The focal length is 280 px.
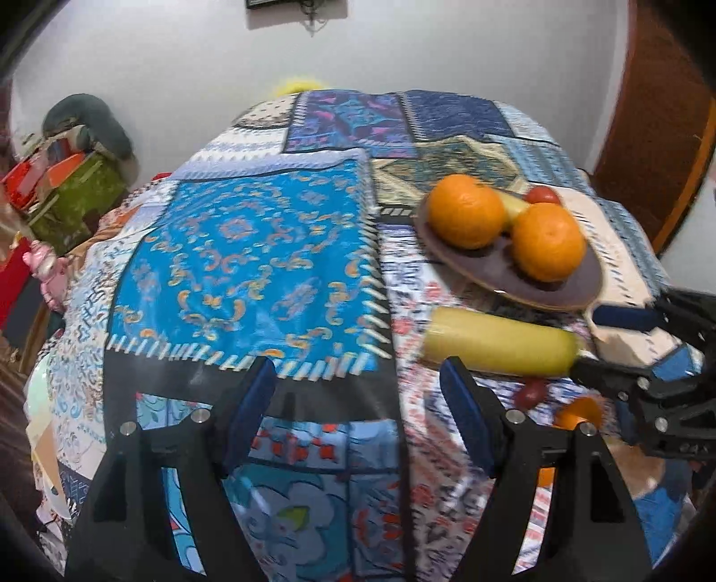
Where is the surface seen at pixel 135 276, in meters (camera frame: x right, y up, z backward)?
(-0.181, 0.009, -0.170)

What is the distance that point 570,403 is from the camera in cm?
12.4

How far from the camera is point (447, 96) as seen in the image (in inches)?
17.85

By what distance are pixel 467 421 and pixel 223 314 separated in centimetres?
16.7

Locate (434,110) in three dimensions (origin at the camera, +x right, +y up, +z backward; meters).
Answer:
(0.145, 0.344, -0.439)

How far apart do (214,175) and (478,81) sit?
1.377 m

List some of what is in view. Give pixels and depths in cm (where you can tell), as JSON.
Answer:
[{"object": "small red fruit", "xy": [530, 391], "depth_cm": 13.6}, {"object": "red tomato", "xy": [542, 196], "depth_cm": 22.1}, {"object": "purple plate", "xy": [483, 264], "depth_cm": 20.6}, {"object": "green box", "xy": [72, 197]}, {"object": "round table", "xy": [251, 251], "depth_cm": 21.3}]

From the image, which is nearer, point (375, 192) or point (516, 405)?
point (516, 405)

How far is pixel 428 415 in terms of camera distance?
0.141m

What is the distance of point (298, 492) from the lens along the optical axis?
0.369 feet

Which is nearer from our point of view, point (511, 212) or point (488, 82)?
point (511, 212)

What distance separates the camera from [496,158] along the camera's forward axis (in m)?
0.346

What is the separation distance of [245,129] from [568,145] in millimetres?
2080

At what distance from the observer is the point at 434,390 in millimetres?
152

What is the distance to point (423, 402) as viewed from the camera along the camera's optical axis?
0.479 feet

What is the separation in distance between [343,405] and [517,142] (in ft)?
1.655

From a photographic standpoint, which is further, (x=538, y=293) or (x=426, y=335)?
(x=538, y=293)

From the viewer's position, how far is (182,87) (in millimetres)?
772
